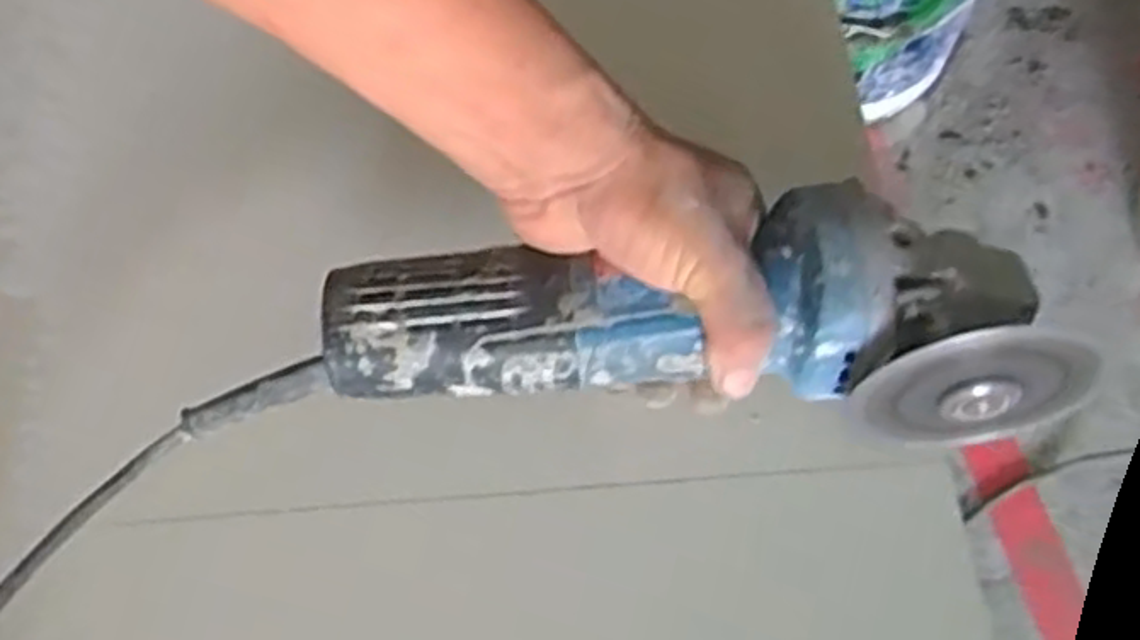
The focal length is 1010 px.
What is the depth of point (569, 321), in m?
0.353
